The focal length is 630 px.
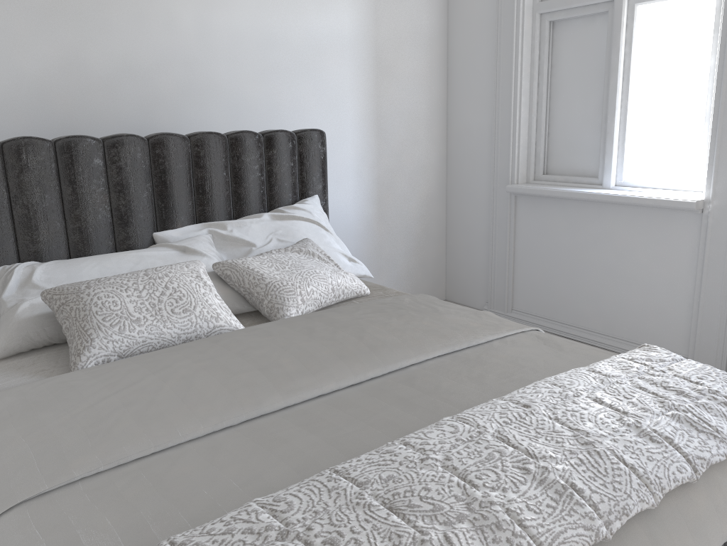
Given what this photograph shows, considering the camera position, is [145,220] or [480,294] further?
[480,294]

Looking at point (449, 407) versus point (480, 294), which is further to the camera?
point (480, 294)

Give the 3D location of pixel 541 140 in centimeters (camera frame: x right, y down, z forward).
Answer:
(102, -74, 360)

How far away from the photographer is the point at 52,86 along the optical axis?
2658 millimetres

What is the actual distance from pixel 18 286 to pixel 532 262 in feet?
8.69

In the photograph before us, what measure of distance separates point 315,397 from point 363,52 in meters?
2.55

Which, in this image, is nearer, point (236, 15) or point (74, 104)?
point (74, 104)

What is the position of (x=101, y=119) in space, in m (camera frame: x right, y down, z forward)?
(-1.16, -0.67, 2.80)

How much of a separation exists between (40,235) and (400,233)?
2.21m

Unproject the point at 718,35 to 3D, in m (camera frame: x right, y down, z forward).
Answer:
(1.56, -1.03, 2.77)

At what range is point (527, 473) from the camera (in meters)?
1.07

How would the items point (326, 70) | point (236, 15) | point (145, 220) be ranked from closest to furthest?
point (145, 220) < point (236, 15) < point (326, 70)

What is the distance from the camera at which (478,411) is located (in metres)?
1.29

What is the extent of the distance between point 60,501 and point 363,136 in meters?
2.86

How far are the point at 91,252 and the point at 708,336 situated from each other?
2688 millimetres

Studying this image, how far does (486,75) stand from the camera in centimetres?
372

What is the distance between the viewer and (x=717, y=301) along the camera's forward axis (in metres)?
2.84

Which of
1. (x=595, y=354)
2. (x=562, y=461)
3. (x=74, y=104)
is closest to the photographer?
(x=562, y=461)

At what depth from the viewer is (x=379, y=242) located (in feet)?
12.7

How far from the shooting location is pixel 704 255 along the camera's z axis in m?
2.85

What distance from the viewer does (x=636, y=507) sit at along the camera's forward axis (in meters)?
1.05

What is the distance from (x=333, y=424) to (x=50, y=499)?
0.55 m

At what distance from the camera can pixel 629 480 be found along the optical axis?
1.09 metres
